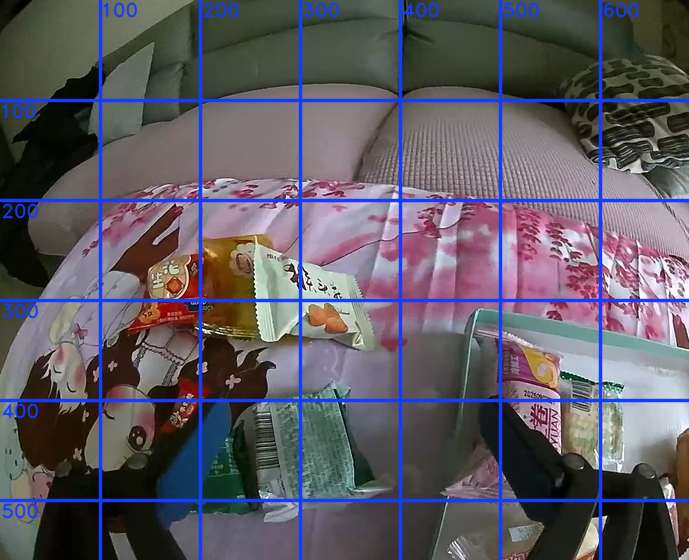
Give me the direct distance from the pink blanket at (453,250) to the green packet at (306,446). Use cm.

18.6 cm

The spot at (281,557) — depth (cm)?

10.9 cm

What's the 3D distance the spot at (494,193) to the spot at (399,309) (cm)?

20.3 cm

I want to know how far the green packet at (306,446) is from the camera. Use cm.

13.2 cm

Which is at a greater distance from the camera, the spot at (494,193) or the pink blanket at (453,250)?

The spot at (494,193)

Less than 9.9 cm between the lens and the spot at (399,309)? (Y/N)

N

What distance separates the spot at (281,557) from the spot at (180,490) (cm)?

10.5 cm

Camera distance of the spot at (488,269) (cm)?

21.8 cm

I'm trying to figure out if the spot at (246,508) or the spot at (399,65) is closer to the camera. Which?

The spot at (246,508)

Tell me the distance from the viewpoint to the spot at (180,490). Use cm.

6.0 cm

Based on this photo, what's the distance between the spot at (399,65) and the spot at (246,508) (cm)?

94.1 cm

